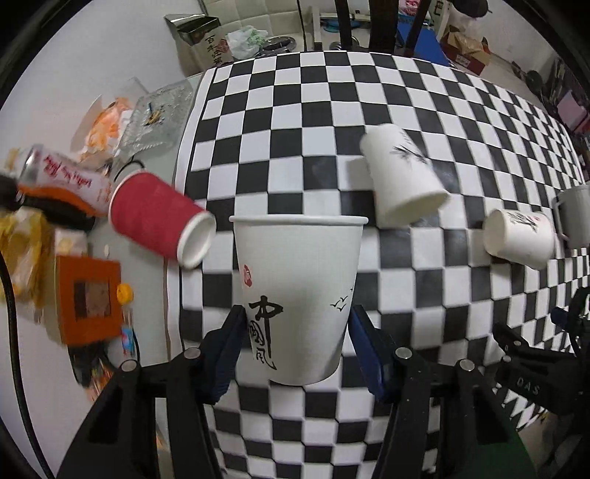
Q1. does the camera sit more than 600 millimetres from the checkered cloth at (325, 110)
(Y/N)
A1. N

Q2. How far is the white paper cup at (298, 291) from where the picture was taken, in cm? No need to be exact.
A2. The white paper cup at (298, 291) sits about 9 centimetres away.

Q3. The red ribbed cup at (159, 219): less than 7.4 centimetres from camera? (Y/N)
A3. N

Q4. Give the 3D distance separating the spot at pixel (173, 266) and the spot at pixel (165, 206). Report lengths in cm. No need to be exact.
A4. Roughly 9 centimetres.

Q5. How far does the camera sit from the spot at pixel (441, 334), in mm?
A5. Somewhere near 199 millimetres.

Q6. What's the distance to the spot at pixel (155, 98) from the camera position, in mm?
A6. About 276 millimetres.

